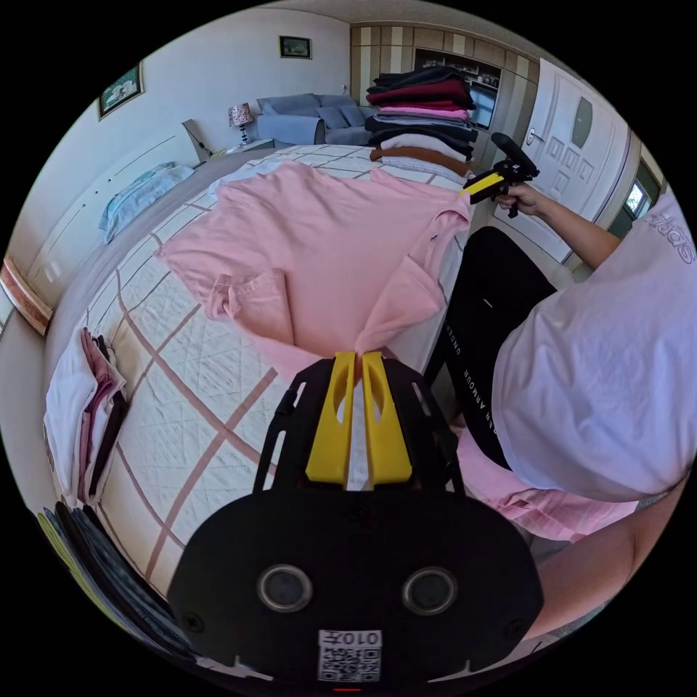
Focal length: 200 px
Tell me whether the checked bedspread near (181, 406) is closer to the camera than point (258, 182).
yes
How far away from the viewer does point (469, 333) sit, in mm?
~467 millimeters
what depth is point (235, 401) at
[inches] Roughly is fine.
~10 inches
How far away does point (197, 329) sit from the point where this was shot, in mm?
~311 millimeters
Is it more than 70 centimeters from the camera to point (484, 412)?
no
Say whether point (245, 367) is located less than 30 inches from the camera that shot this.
yes
